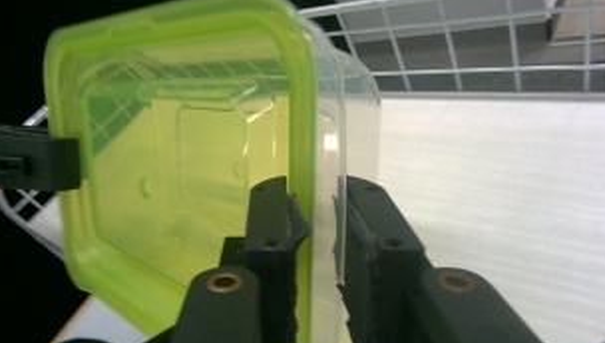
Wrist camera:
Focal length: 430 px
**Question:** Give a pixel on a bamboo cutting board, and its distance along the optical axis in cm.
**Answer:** This image doesn't seem to have a bamboo cutting board in it.

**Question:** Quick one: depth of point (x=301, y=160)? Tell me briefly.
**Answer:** Somewhere near 9.5 cm.

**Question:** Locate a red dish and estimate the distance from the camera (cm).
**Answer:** The camera can't see the red dish from here.

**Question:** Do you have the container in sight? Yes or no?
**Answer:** Yes.

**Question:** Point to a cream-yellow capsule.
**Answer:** I don't see any cream-yellow capsule in this image.

